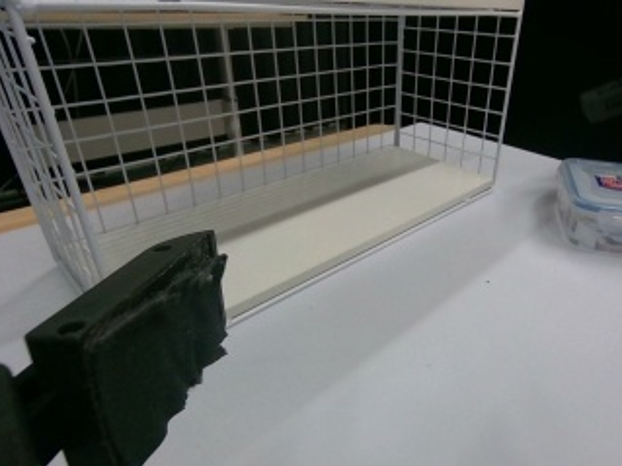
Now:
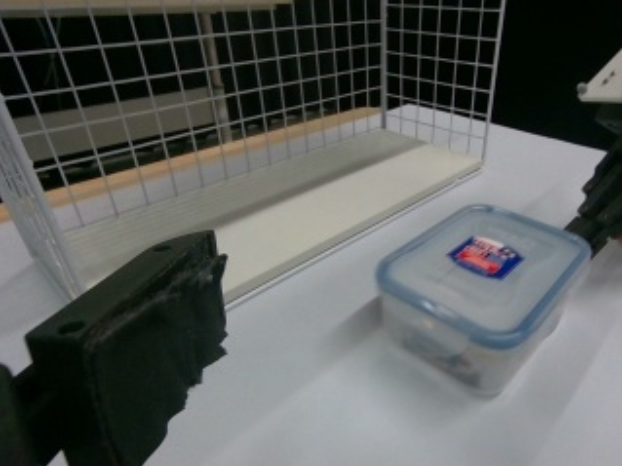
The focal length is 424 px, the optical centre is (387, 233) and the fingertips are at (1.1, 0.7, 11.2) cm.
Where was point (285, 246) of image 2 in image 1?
[300, 258]
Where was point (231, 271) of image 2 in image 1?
[247, 281]
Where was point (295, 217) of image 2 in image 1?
[310, 230]
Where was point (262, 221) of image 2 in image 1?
[278, 233]
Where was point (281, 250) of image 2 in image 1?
[297, 262]
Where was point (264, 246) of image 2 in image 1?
[279, 258]
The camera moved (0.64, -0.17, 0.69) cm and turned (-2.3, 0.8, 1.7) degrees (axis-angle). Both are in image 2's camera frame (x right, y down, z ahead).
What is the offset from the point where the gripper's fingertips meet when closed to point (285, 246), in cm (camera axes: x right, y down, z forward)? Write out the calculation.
Match in image 1: (300, 258)
Lens distortion: small
Corrected for the turn = (300, 258) rotated by (2.3, -0.8, -1.7) degrees = (294, 244)
Parallax in x = 294 - 285 = 9 px, too small to triangulate
Estimated depth ~ 32.4 cm
Right of the camera = (x - centre x) * depth / focal length = (285 - 387) * 32.4 / 424 = -7.8 cm
Down from the camera = (y - centre y) * depth / focal length = (246 - 233) * 32.4 / 424 = 1.0 cm
Offset = (right, down, depth) - fingertips = (-7.8, 1.0, 32.4) - (1.1, 0.7, 11.2) = (-8.9, 0.3, 21.2) cm
Would the fingertips close on that exact spot? no
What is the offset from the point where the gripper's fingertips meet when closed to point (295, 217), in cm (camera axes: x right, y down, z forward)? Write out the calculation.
Match in image 1: (310, 230)
Lens distortion: small
Corrected for the turn = (310, 230) rotated by (2.3, -0.8, -1.7) degrees = (303, 215)
Parallax in x = 303 - 295 = 8 px, too small to triangulate
Estimated depth ~ 36.1 cm
Right of the camera = (x - centre x) * depth / focal length = (295 - 387) * 36.1 / 424 = -7.8 cm
Down from the camera = (y - centre y) * depth / focal length = (217 - 233) * 36.1 / 424 = -1.4 cm
Offset = (right, down, depth) - fingertips = (-7.8, -1.4, 36.1) - (1.1, 0.7, 11.2) = (-8.9, -2.1, 24.9) cm
Would the fingertips close on that exact spot? no
